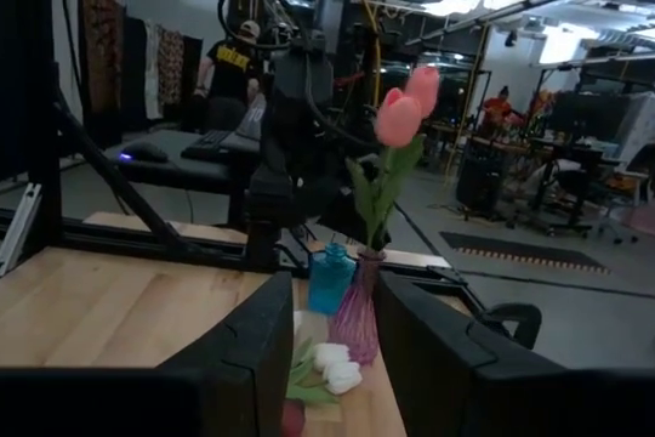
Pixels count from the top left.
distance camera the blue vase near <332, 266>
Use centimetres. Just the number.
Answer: 57.1
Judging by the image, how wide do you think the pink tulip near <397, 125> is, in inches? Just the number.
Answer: 1.7
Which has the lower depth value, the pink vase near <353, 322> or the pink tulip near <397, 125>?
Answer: pink tulip
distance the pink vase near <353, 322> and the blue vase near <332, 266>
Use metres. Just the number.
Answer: 0.104
